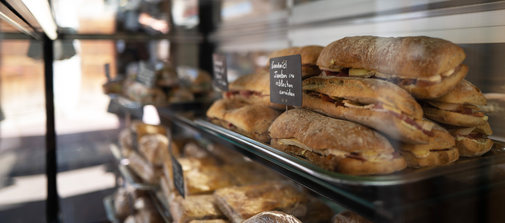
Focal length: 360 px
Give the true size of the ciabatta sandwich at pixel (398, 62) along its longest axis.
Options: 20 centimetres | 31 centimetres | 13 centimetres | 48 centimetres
20 centimetres
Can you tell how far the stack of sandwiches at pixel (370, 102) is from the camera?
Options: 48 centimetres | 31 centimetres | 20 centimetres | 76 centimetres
48 centimetres
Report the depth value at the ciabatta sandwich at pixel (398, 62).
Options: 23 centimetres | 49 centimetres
49 centimetres
